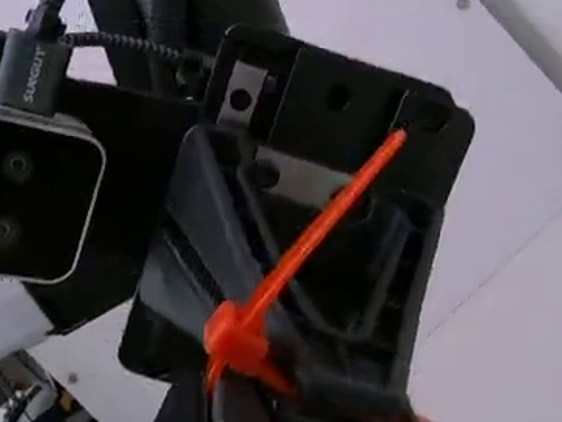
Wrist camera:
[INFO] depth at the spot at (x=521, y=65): 849 mm.
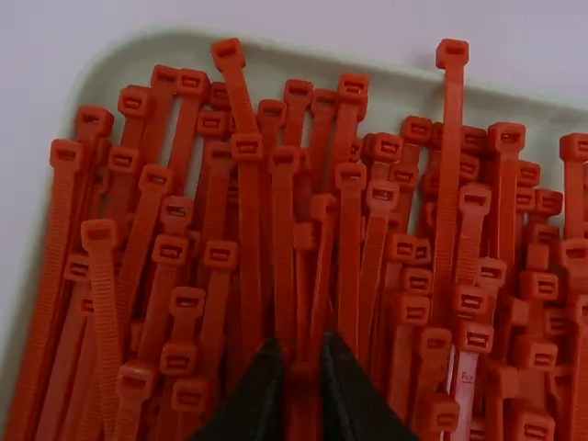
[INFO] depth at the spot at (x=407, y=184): 116 mm.
